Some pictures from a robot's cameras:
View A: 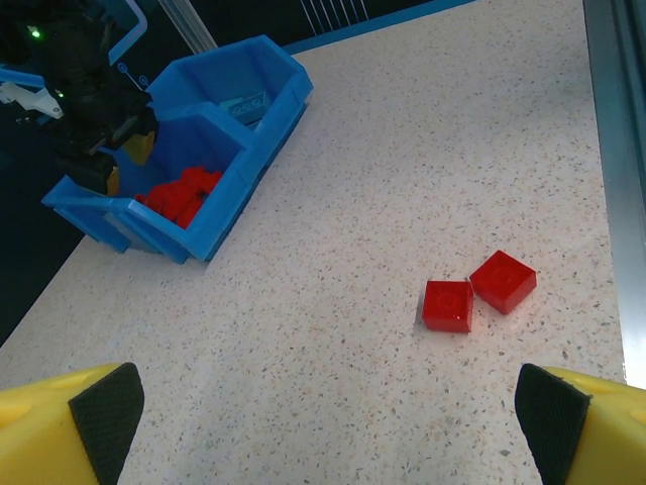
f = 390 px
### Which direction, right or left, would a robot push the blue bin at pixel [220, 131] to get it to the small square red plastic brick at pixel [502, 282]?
Right.

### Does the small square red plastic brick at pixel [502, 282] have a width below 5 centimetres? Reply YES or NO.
YES.

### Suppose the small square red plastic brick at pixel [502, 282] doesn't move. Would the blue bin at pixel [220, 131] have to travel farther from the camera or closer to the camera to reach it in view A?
Closer.

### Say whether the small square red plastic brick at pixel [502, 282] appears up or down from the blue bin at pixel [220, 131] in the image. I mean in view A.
Down.

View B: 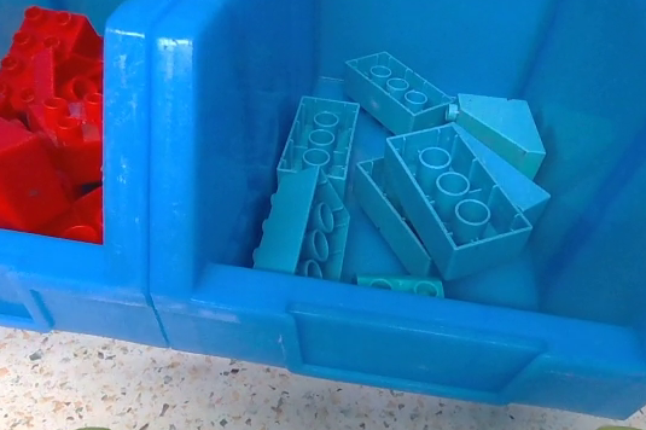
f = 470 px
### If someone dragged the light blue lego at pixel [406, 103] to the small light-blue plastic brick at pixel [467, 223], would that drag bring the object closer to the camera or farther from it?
Closer.

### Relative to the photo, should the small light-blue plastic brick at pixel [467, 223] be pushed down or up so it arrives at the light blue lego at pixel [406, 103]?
Up.

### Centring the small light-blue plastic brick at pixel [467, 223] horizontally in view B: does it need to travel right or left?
Left.

